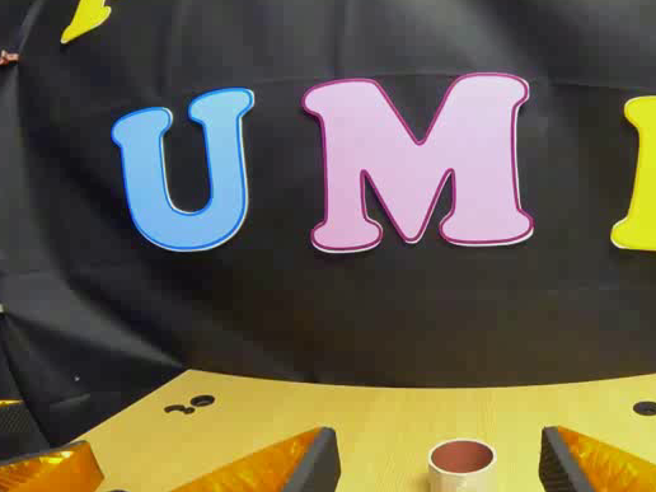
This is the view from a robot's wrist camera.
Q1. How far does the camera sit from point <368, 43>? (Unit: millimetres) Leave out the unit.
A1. 586

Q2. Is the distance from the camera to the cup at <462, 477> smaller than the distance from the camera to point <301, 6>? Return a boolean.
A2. true

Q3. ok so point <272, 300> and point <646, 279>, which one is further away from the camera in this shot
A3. point <272, 300>

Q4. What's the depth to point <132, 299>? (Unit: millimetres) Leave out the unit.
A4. 864

